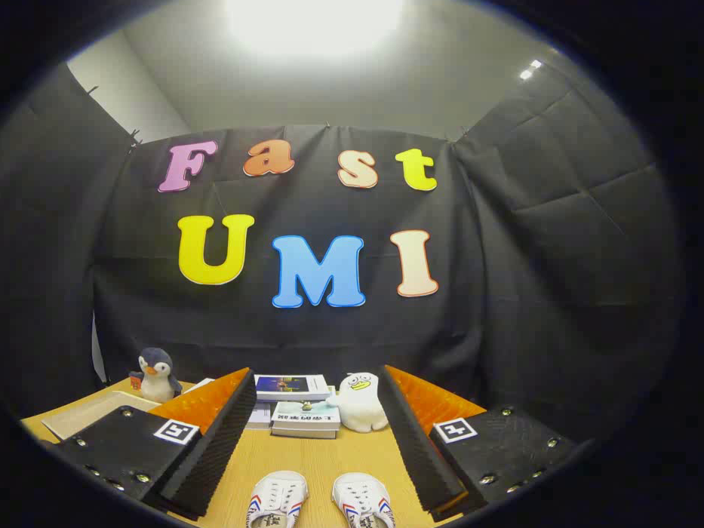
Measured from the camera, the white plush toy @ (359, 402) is 20.6 in away.
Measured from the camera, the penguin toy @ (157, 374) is 18.1 in away.
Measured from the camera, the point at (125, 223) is 31.9 in away.
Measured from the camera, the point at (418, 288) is 38.8 in away.
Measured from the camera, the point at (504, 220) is 34.0 in away.
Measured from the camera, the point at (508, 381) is 27.3 in away.
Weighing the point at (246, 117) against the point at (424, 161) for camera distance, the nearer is the point at (424, 161).
